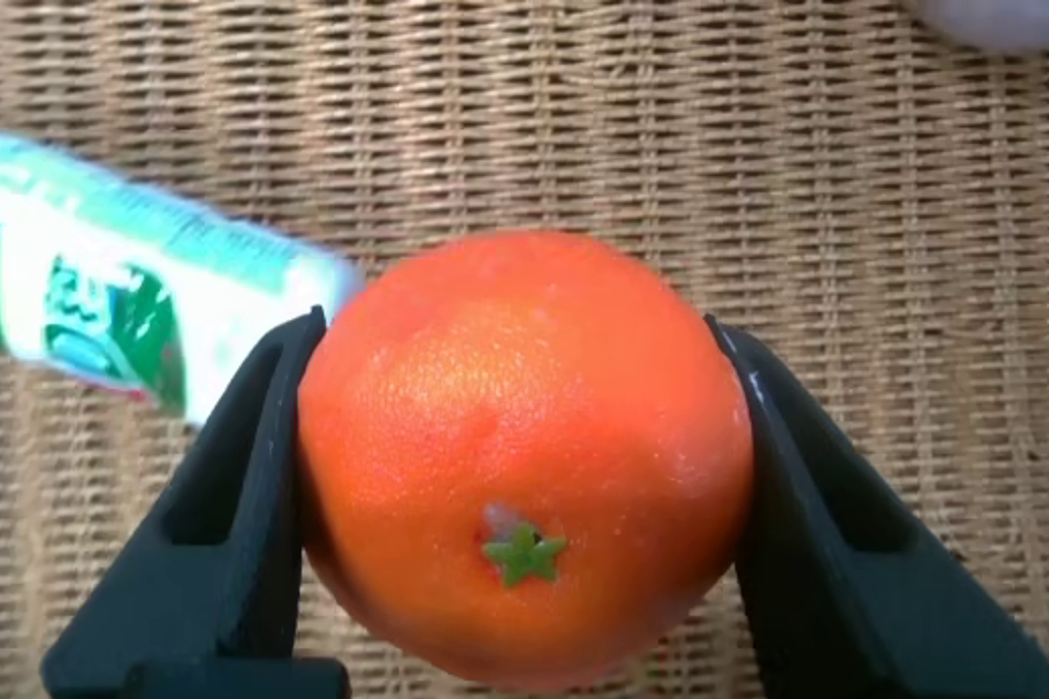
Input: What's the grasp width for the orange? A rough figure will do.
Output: 0.06 metres.
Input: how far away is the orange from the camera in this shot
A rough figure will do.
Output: 0.08 metres.
